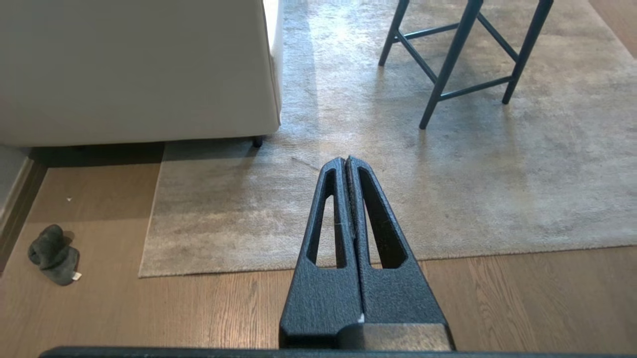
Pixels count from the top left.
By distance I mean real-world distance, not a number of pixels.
<question>Distance from point <551, 148> to point <175, 39>? Round it.</question>
<answer>126 centimetres</answer>
<question>Point to the small dark cloth, then give the depth in centimetres.</question>
<answer><53, 255>, 93 centimetres</answer>
<question>Of point <175, 331> and point <615, 151>, which is a longer way from the camera?</question>
<answer>point <615, 151></answer>
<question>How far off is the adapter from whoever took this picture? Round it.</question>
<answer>adapter not found</answer>
